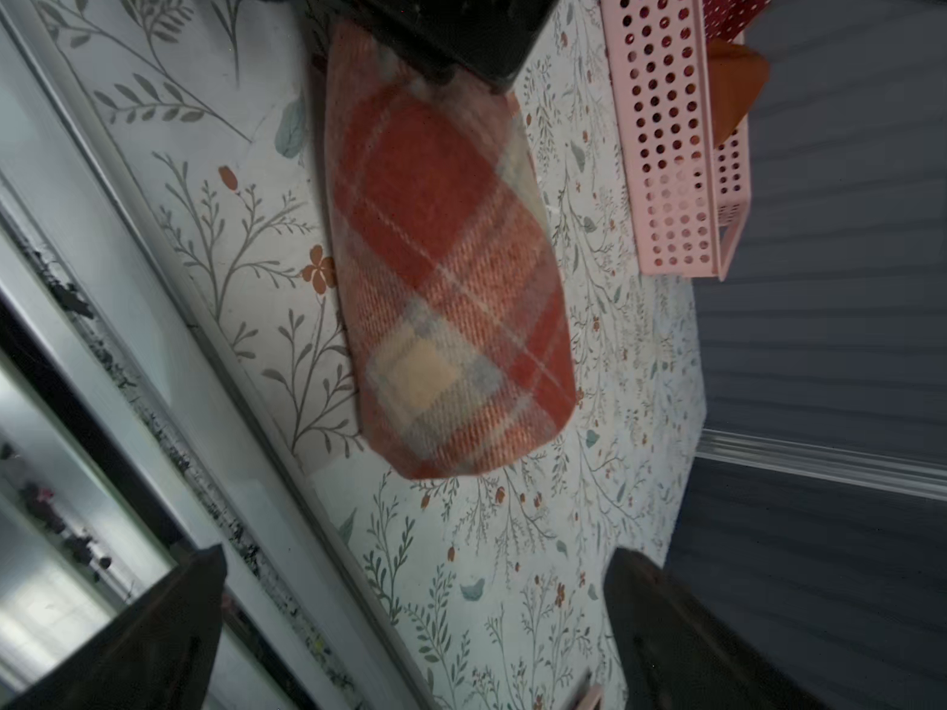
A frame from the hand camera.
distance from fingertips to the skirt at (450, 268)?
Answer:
About 9.0 centimeters.
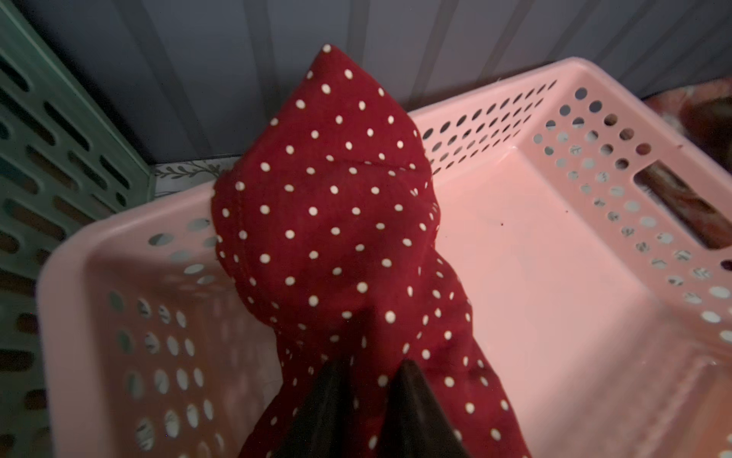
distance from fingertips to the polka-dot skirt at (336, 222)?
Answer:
About 5.4 centimeters.
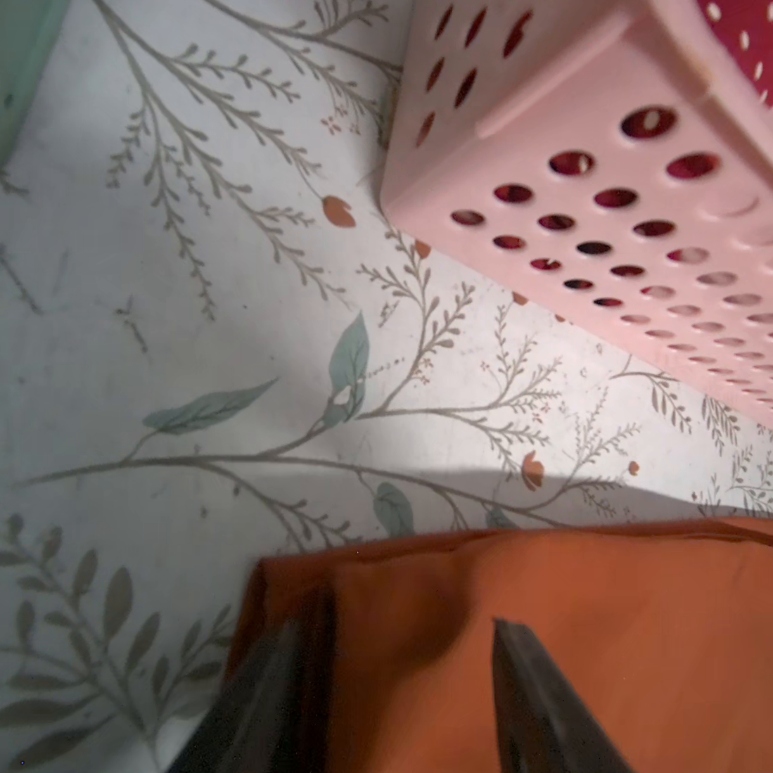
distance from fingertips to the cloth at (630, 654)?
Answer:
About 12.0 centimeters.
